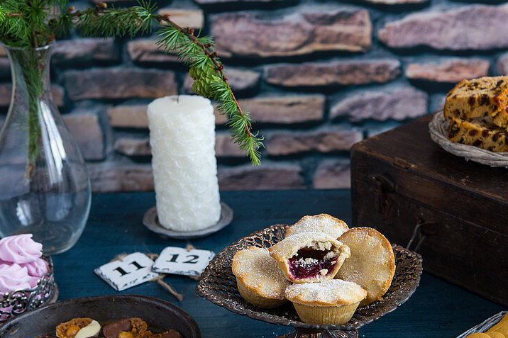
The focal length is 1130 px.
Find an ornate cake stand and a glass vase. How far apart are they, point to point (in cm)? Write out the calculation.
Ornate cake stand: pixel (306, 336), depth ~ 115.1 cm
Glass vase: pixel (37, 163), depth ~ 134.4 cm
Gap in the image plane ~ 36.7 cm
Depth gap = 134.4 - 115.1 = 19.3 cm
Distance = sqrt(gap in the image plane**2 + depth gap**2) = sqrt(36.7**2 + 19.3**2) = 41.5 cm
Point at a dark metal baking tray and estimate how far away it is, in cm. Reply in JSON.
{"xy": [101, 313], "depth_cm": 122.7}
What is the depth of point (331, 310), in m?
1.051
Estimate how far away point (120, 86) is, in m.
1.614
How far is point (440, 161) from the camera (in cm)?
131.0
